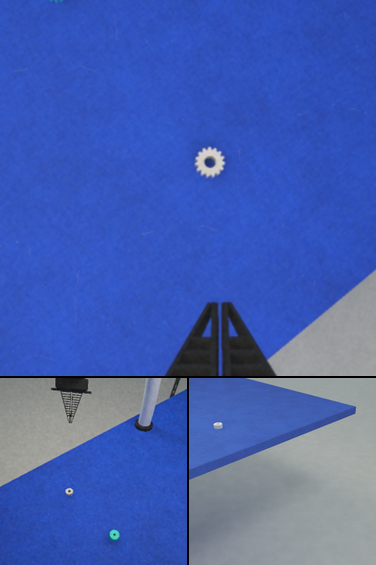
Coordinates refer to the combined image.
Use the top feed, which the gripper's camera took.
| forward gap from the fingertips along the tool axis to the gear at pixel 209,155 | 25.2 centimeters |
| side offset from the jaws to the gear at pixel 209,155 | left 0.8 centimeters |
